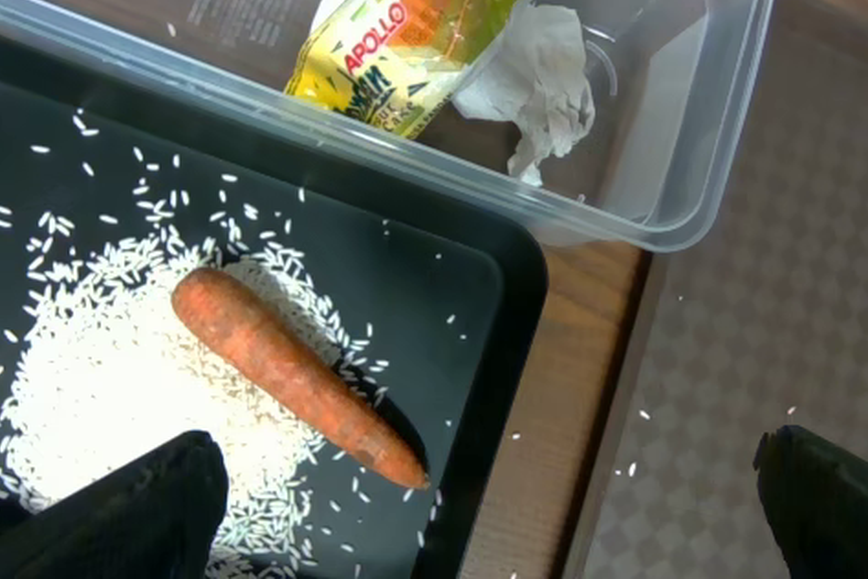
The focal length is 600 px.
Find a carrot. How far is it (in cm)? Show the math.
Position in the image: (224, 314)
Opposite edges: (186, 276), (396, 483)
Span in pixels = sqrt((396 - 186)^2 + (483 - 276)^2) = 295 px
True span: about 11.8 cm
Distance = focal length * true span / span in pixels = 600 * 11.8 / 295 = 24.0 cm
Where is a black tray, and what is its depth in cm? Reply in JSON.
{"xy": [13, 90], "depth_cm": 24.7}
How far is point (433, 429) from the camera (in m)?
0.265
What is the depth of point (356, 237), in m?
0.267
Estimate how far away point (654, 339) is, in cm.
28.9
